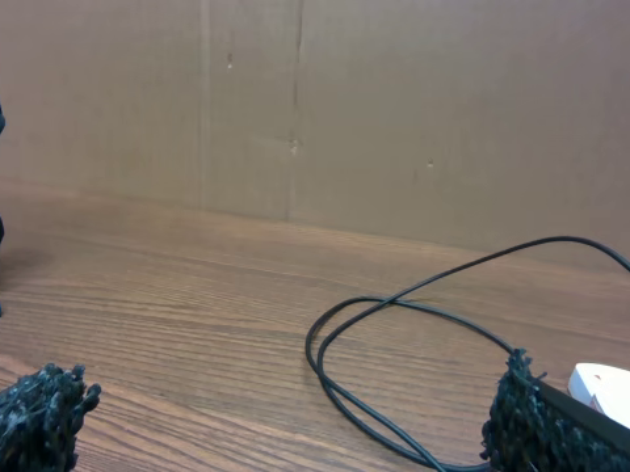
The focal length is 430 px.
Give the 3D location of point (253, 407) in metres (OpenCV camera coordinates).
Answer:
(-0.048, 0.133, 0.328)

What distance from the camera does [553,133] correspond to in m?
0.541

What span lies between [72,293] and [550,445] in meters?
0.476

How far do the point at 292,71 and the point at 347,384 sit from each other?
0.418 meters

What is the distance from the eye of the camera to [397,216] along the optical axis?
624 mm

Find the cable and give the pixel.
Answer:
(393, 302)

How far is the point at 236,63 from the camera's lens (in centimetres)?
59.1

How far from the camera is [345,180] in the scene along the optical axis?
2.036ft

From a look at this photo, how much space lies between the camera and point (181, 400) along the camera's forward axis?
327 millimetres

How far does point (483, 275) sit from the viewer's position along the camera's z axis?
0.548 meters

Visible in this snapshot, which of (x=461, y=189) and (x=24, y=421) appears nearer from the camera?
(x=24, y=421)

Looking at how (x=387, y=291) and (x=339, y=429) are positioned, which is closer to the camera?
(x=339, y=429)

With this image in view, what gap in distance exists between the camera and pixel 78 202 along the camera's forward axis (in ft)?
2.214

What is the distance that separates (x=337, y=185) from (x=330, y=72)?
0.511ft

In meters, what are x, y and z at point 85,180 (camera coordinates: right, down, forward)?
(-0.400, -0.097, 0.718)

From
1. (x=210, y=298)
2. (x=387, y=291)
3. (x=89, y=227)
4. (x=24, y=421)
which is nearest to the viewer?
(x=24, y=421)

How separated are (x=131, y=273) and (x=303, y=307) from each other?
0.685ft

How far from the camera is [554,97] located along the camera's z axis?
0.527 m

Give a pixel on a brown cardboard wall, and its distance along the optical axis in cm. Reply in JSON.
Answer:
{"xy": [295, 106], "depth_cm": 59.7}
